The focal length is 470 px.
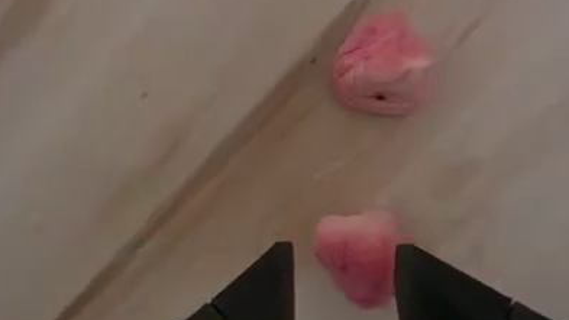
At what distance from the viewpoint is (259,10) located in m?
0.146

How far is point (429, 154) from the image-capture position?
0.145m

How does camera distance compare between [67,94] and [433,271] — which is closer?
[433,271]

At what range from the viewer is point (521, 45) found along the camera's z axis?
0.142 meters

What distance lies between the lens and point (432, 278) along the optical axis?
8.3 centimetres

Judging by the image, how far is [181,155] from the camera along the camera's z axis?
0.492 feet

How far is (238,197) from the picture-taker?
0.150 m

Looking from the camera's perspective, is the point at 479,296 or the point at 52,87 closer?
the point at 479,296

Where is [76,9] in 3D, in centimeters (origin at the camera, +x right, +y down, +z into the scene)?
(-6.4, -4.6, 14.9)

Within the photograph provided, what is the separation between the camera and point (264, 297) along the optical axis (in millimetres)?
76

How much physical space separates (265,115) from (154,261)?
60 mm

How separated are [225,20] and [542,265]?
0.126 metres

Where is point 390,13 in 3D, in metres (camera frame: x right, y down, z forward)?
(0.032, -0.044, 0.144)

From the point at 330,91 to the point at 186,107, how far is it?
4.5 cm

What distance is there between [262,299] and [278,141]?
0.078 meters

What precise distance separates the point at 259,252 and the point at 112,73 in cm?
7.3

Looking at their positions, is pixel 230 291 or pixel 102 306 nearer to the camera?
pixel 230 291

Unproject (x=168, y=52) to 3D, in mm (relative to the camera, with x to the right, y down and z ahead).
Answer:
(-36, -33, 148)

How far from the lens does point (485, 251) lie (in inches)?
5.73

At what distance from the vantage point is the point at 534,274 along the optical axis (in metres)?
0.145

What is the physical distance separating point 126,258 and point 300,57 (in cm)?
8.5
